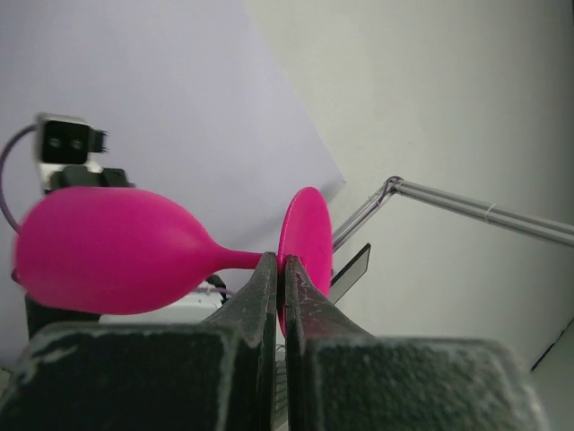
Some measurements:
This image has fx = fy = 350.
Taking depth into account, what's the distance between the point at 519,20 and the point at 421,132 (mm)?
559

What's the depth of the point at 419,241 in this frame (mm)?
1298

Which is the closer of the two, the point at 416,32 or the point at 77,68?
point at 77,68

